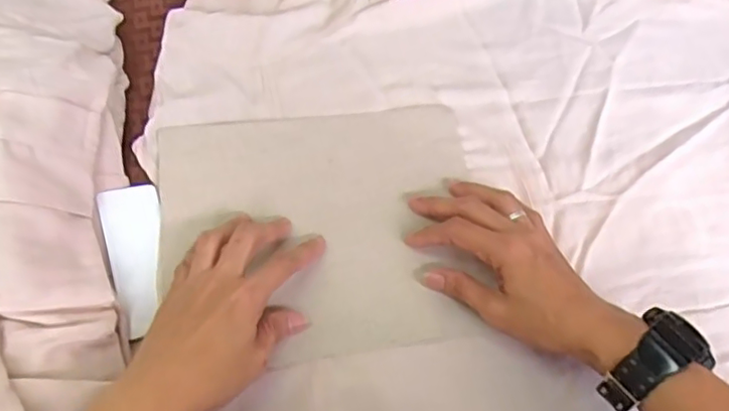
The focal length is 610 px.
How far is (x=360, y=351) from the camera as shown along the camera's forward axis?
1.457 ft

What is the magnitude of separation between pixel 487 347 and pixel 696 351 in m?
0.135

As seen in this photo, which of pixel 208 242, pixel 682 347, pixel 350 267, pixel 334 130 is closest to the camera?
pixel 682 347

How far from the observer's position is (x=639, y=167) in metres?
0.518

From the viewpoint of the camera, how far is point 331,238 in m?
0.488

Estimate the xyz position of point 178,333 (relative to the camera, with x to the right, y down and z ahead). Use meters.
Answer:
(-0.114, 0.079, 0.375)

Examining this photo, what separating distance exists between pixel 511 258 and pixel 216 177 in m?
0.246

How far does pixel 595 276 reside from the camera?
0.474 m

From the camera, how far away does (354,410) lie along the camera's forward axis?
0.419 m

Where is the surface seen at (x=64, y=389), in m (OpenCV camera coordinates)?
(-0.182, 0.112, 0.372)

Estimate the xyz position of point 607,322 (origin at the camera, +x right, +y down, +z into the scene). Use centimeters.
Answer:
(15.6, 7.5, 39.1)

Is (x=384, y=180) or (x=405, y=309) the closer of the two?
(x=405, y=309)

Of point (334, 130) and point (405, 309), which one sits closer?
point (405, 309)

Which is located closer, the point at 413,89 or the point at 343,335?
the point at 343,335

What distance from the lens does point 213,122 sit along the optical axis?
0.524m

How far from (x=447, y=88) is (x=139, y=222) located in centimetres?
29.0

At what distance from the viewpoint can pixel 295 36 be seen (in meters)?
0.568

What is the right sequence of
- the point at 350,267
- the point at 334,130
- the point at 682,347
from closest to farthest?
1. the point at 682,347
2. the point at 350,267
3. the point at 334,130

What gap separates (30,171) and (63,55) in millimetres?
101

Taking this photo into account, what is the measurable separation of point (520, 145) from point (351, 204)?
0.157 m

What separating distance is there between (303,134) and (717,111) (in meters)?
0.370

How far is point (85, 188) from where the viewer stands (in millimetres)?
448

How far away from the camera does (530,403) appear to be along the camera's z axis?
435mm
